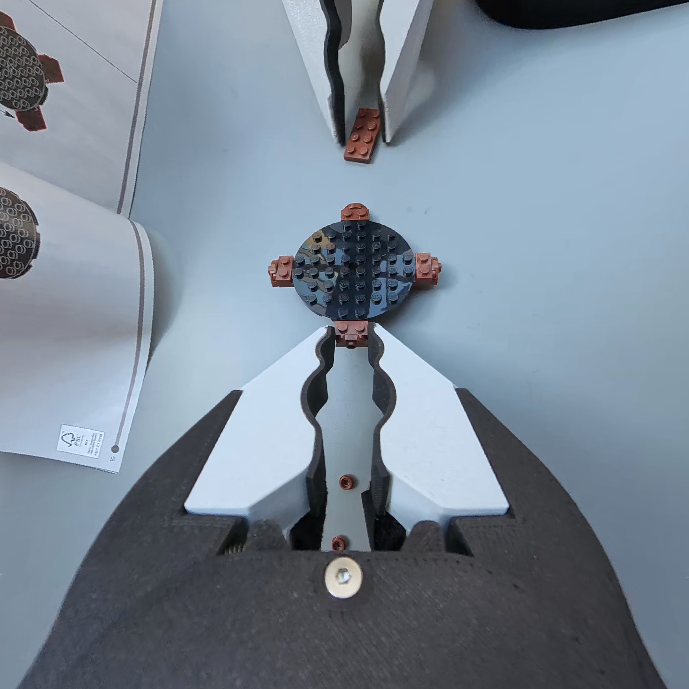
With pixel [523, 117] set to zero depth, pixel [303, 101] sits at 3.6cm.
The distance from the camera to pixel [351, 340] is 14.8cm.
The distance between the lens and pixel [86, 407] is 20.4cm.
